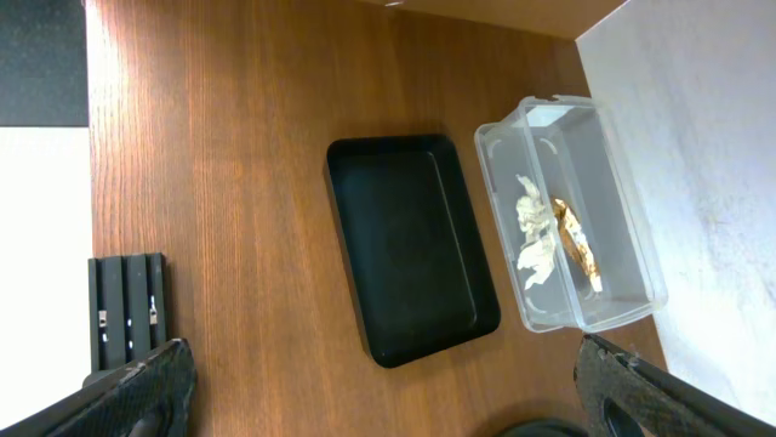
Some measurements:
how much further forward from fingertips to the black tray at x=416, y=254
Roughly is fine. Tell me briefly.
Answer:
About 37 cm along the axis.
Relative to the hand, does the black tray fall on the left or right? Tell me briefly.
Answer:
Right, that's it.
